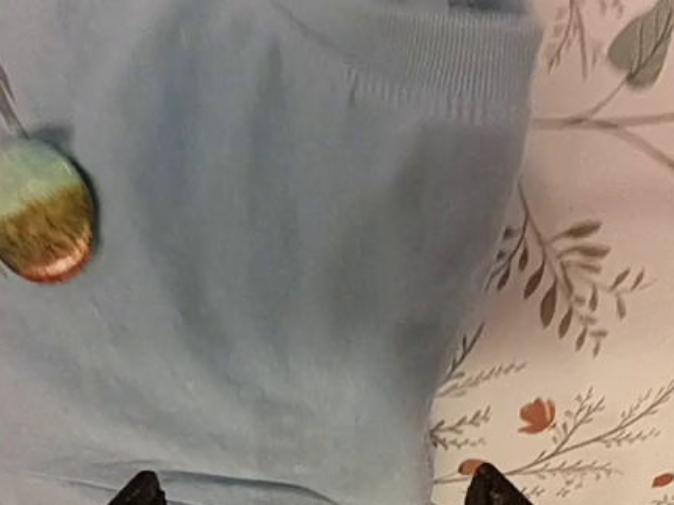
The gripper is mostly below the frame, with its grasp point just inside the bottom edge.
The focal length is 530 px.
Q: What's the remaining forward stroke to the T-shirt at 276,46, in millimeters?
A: 71 millimeters
